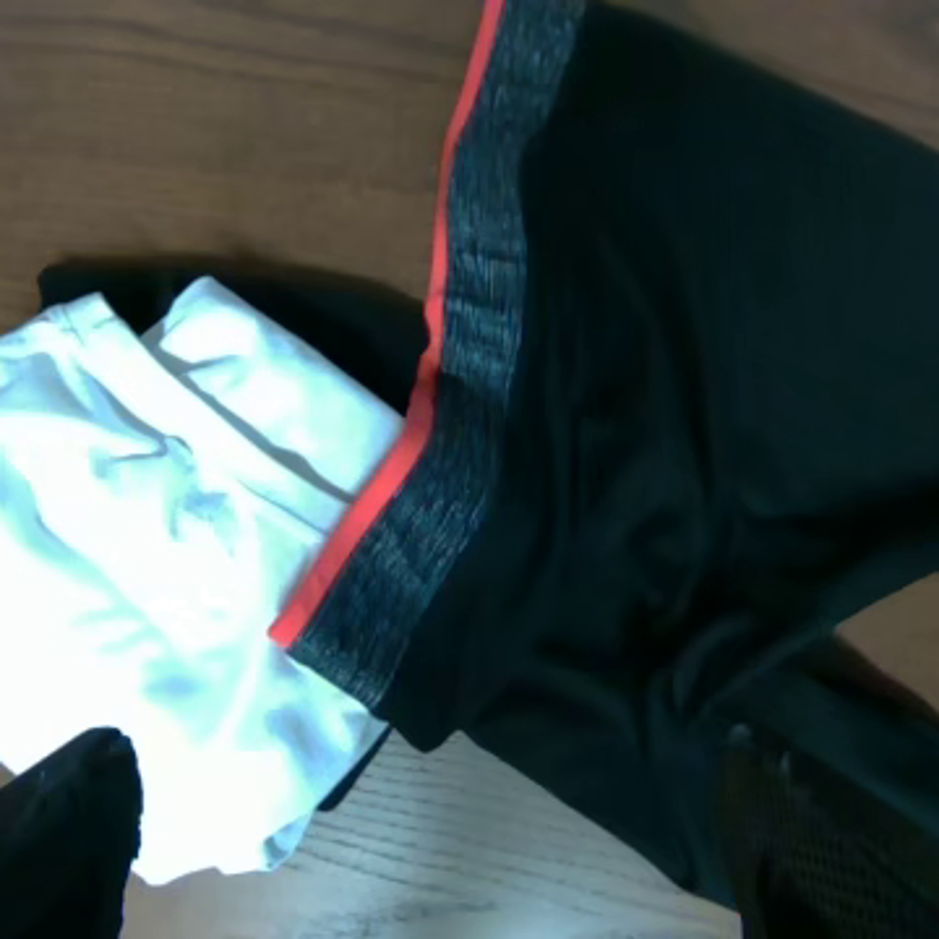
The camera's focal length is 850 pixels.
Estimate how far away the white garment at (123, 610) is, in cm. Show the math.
Physical span: about 19.7 cm
Endpoints: (5, 763), (321, 357)
Span in the image = sqrt((321 - 5)^2 + (763 - 357)^2) = 514 px
Depth = focal length * physical span / span in the image = 850 * 19.7 / 514 = 32.6 cm
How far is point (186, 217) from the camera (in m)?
0.410
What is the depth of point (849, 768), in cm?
37.3
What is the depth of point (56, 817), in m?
0.080
